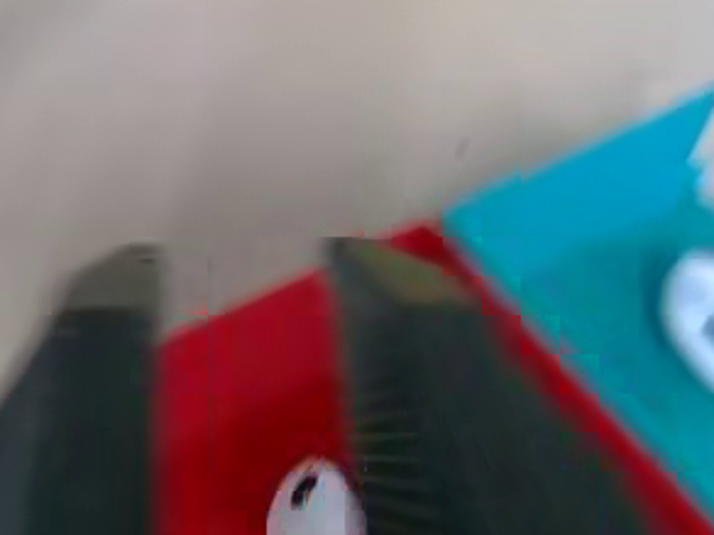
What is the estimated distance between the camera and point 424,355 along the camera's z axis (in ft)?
0.246

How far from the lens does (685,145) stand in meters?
0.232

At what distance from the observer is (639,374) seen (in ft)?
0.704

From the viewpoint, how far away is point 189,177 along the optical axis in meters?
0.269

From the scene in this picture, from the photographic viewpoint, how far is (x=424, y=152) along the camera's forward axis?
0.273 meters

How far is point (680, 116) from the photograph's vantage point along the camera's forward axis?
22.5 cm

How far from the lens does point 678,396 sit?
21.2cm
